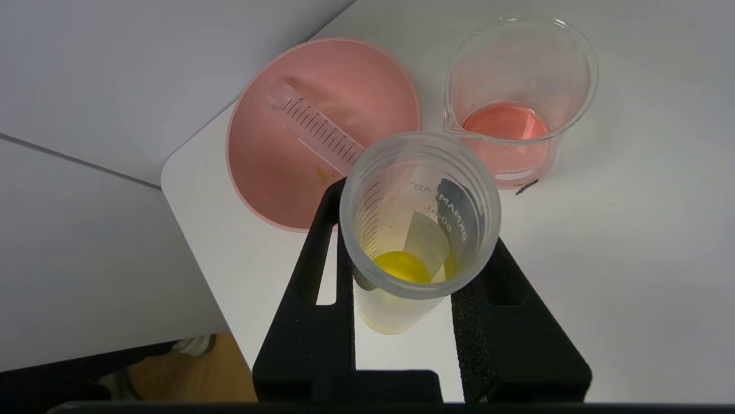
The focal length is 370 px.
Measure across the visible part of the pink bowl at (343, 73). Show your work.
Real span ≈ 14.9 cm
Edge pixels: (237, 191), (389, 55)
Apparent span = √((389 − 237)² + (191 − 55)²) = 204 px
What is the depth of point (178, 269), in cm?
60.5
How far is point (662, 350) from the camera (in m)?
0.25
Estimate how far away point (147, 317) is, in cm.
68.0
